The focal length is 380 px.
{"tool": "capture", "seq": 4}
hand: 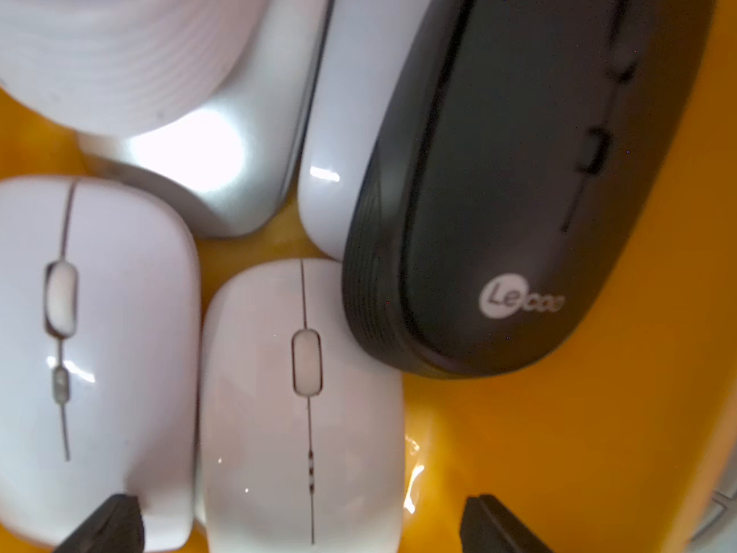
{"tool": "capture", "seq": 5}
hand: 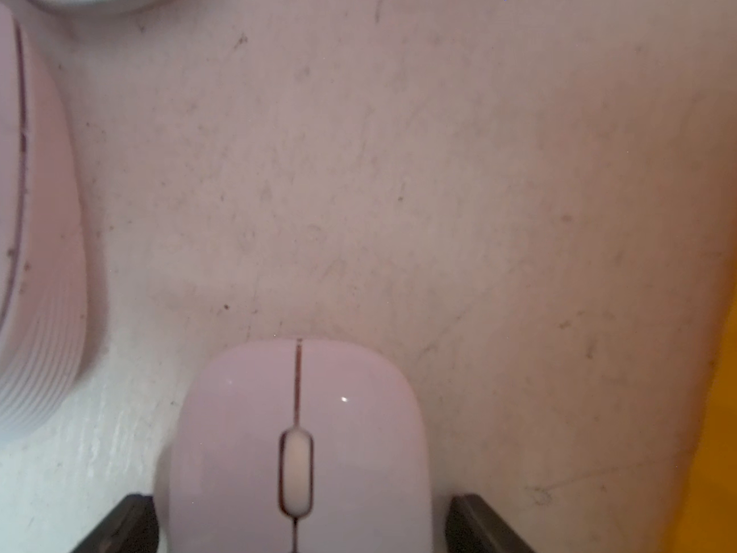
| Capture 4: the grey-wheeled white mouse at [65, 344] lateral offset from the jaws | Left: 0.060 m. |
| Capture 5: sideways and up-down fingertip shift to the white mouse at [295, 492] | Left: 0.004 m, then up: 0.020 m. |
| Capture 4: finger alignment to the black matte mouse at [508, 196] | Right: 0.036 m, then up: 0.072 m. |
